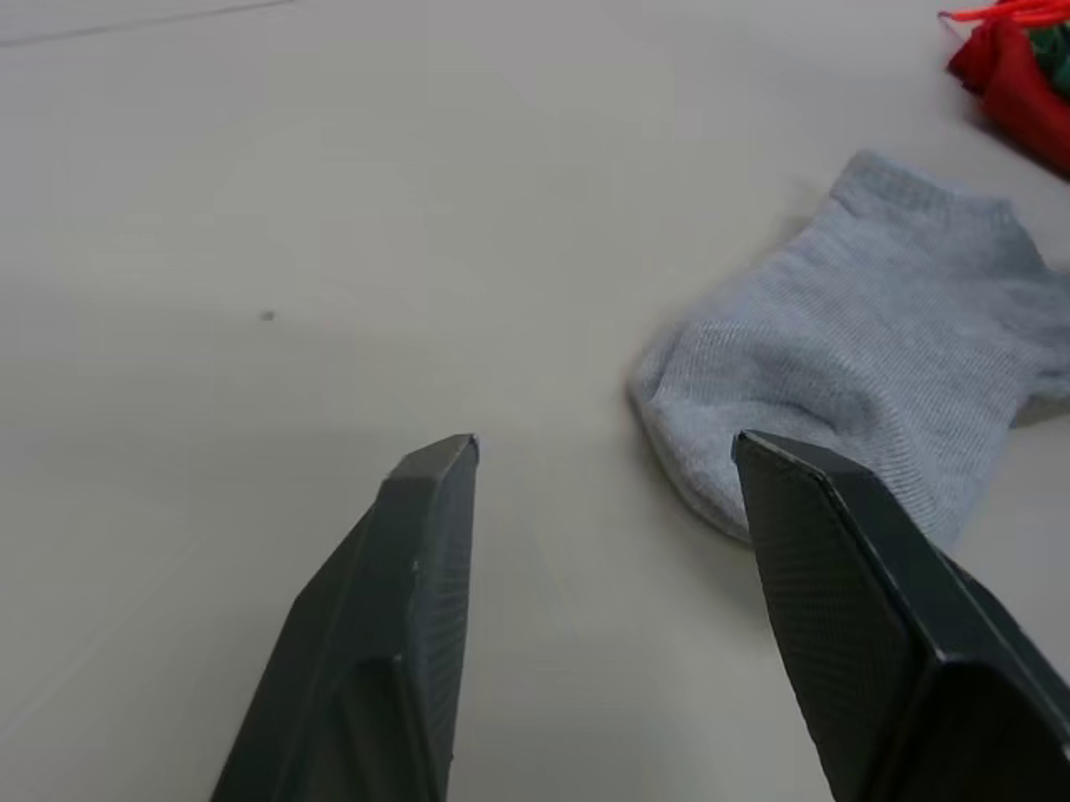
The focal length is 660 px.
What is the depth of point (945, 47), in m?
0.34
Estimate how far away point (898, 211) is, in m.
0.21
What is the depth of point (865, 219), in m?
0.21
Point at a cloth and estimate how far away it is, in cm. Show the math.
Location: (890, 343)
Endpoints: (766, 263), (977, 495)
Span in the image = sqrt((977 - 766)^2 + (495 - 263)^2) = 314 px
True span ≈ 7.9 cm
Distance = focal length * true span / span in the image = 660 * 7.9 / 314 = 16.6 cm
